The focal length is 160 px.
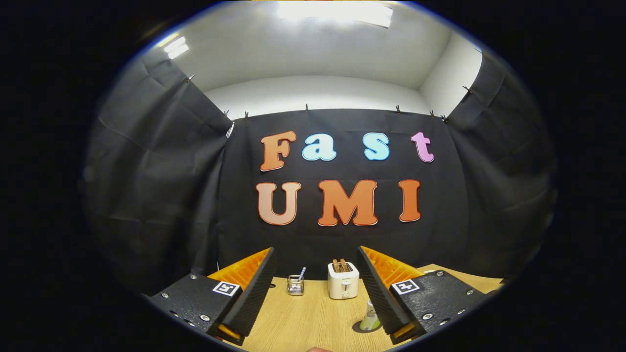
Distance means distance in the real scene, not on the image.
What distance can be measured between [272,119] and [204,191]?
824 millimetres

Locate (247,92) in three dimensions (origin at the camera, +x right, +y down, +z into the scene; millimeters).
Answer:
(-974, -1447, 1761)

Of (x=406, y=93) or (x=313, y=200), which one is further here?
(x=406, y=93)

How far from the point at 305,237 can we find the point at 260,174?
0.528 metres

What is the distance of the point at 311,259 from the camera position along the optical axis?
0.788 metres

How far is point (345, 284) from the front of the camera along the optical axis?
49.7cm

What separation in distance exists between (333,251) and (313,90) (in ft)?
6.543

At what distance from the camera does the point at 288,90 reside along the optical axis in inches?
68.19

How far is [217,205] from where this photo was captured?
899 millimetres

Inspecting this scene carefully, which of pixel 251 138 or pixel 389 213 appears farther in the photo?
pixel 251 138

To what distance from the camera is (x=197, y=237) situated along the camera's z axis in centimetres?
69.0

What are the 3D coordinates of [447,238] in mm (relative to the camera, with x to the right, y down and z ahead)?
(871, 428, 732)

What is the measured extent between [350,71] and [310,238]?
94.48 inches

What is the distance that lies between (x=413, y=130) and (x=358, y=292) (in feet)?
4.129

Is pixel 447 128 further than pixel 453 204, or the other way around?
pixel 447 128

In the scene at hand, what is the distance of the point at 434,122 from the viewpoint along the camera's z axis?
3.430 ft

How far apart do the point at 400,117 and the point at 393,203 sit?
2.688ft

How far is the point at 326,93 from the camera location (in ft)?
5.590

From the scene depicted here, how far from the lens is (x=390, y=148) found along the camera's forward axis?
96.1cm

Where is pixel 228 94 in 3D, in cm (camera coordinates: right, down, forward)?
(-133.6, -151.4, 178.1)

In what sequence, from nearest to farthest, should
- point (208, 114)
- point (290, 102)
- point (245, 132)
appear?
point (208, 114)
point (245, 132)
point (290, 102)

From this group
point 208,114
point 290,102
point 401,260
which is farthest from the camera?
point 290,102

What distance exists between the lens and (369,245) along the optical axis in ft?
2.559
